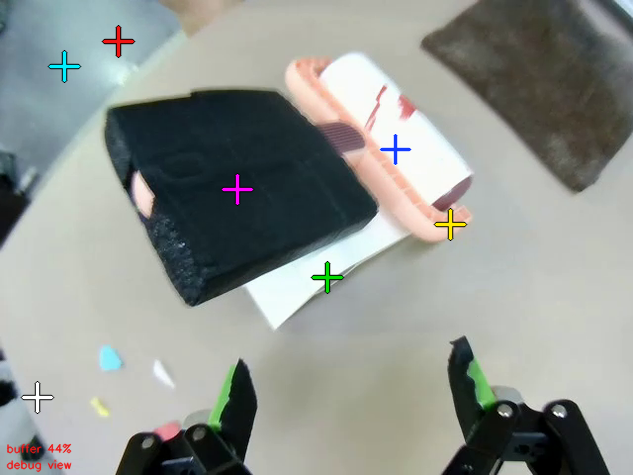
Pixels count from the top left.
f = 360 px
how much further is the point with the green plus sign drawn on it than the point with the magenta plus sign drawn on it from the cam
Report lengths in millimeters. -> Around 40 millimeters.
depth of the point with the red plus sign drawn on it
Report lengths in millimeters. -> Around 1355 millimeters.
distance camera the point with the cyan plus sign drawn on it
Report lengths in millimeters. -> Around 1316 millimeters.
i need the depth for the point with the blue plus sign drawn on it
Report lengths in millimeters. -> Around 182 millimeters.
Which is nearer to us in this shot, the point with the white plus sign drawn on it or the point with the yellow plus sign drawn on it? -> The point with the yellow plus sign drawn on it.
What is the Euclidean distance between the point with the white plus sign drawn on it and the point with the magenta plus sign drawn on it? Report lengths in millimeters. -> Around 380 millimeters.
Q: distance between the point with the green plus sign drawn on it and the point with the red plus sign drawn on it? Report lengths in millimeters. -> Around 1825 millimeters.
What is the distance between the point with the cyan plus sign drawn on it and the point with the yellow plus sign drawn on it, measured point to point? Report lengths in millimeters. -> Around 1944 millimeters.
